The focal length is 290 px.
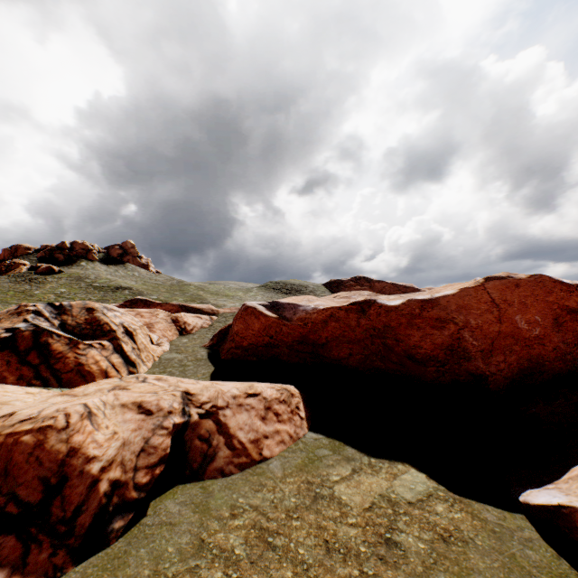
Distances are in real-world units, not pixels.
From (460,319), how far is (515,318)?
4.12 m

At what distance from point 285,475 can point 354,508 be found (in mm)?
3240

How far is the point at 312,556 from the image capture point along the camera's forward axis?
380 inches

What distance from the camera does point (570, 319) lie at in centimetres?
2177

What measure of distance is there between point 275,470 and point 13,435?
33.2ft

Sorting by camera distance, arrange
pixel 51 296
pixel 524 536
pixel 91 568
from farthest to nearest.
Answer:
1. pixel 51 296
2. pixel 524 536
3. pixel 91 568

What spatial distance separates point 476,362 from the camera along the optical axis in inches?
826

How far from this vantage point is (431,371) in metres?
22.4

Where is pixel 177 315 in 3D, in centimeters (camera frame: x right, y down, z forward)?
(-1387, 331, 3594)

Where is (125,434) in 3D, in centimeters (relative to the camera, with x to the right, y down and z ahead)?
(-638, 567, 1124)

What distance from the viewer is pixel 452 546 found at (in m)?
10.2

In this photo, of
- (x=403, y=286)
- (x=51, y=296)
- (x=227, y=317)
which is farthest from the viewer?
(x=403, y=286)

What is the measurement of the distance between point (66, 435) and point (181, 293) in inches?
1974

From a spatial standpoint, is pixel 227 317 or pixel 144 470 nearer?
pixel 144 470

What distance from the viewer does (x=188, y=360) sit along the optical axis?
26719 mm

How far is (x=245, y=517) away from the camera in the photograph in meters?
11.0

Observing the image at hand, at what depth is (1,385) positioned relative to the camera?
15.5 meters

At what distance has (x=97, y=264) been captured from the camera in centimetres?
6575

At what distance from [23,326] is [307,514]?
20.6 metres

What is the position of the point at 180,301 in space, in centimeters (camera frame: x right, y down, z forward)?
(-1918, 215, 5094)

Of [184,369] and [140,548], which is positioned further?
[184,369]

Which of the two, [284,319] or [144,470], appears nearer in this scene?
[144,470]

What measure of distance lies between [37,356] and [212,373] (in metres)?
11.5
